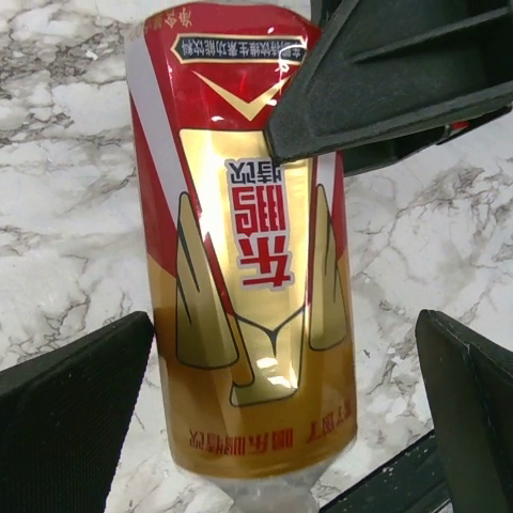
Measured along the approach axis, the fingertips are short of the bottle at [243, 213] by 1.5 centimeters.
The sideways correction needed to align the end effector with the bottle at [243, 213] is 1.0 centimeters left.
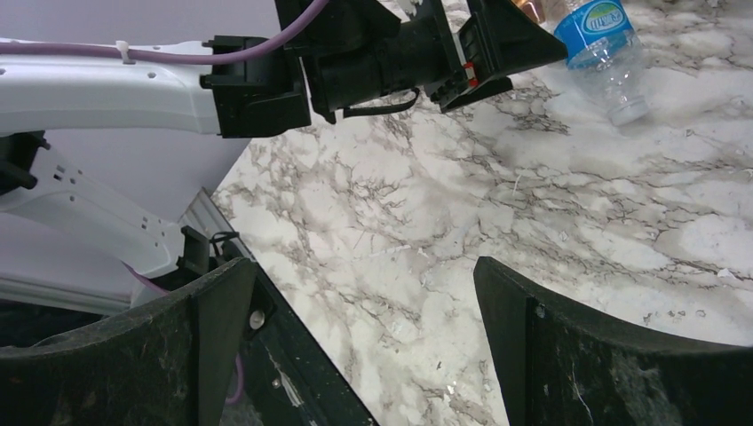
Measured along the approach axis, the fingertips are short of the blue label at [597, 21] by 28.9 centimeters.
The sideways correction needed to align the end effector with the blue label at [597, 21] is 21.7 centimeters right.
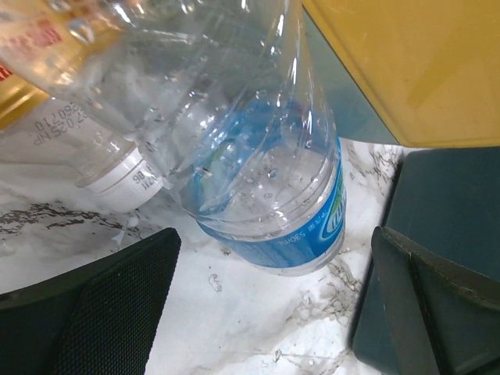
The sideways correction needed to align the end effector with the bottle at [187, 72] is 2.0 centimeters left.
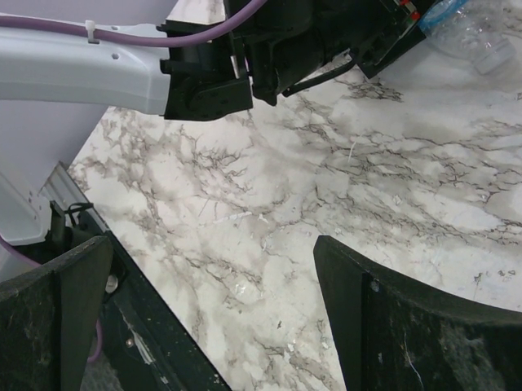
The sideways correction needed to align the end effector with the bottle at [461, 24] is 26.9 centimeters right.
